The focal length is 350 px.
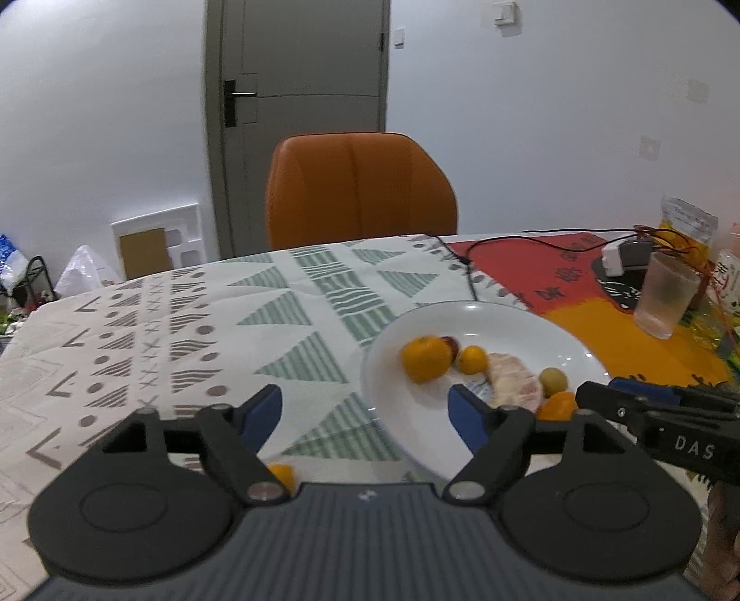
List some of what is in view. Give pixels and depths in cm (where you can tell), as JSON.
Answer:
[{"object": "white plate", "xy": [509, 319], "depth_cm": 31.1}, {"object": "orange fruit", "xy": [282, 476]}, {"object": "orange chair", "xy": [356, 190], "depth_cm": 78.1}]

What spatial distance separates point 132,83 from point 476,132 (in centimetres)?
146.7

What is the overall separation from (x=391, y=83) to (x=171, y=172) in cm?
113.8

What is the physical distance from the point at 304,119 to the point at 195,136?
515 mm

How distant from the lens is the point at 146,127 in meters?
1.143

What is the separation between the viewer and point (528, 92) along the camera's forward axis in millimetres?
783

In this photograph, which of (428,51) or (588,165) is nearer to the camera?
(588,165)

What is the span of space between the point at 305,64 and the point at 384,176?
1014mm

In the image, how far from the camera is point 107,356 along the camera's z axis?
11.17 inches

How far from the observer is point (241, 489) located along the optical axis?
5.9 cm

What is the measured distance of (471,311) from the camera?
318mm

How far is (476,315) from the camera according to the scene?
0.316 meters

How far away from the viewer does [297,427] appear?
0.239m

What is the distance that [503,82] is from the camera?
2.804 ft

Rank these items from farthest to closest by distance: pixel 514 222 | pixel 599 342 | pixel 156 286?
pixel 514 222, pixel 156 286, pixel 599 342

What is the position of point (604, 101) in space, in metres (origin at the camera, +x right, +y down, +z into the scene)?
(0.578, -0.505, 0.571)

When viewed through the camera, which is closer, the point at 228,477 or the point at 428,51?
the point at 228,477

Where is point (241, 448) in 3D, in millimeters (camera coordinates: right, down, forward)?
(-30, 33, 74)
